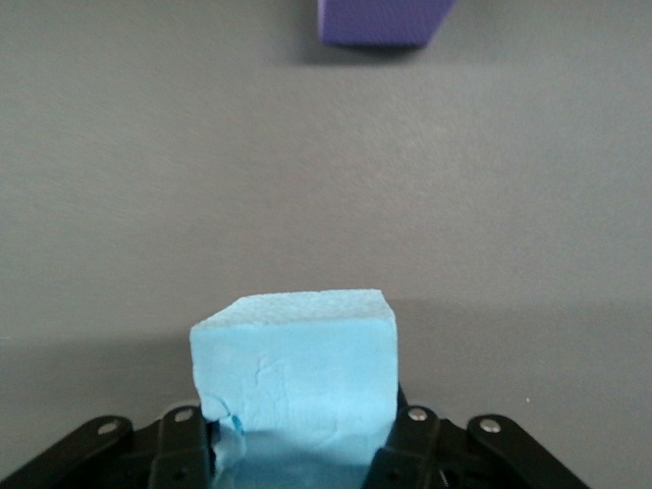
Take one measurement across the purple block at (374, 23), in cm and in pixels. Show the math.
Physical size ≈ 6.1 cm
Edges: (319, 23), (439, 23)
Size in the image = 439 - 319 = 120 px
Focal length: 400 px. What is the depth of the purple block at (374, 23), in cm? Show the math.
Distance from the camera = focal length * physical size / size in the image = 400 * 6.1 / 120 = 20.3 cm
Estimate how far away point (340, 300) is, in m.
0.155
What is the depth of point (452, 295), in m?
0.220
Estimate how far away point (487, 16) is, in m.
0.222
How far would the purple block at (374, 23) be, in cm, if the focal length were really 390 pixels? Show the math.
Distance from the camera = focal length * physical size / size in the image = 390 * 6.1 / 120 = 19.8 cm
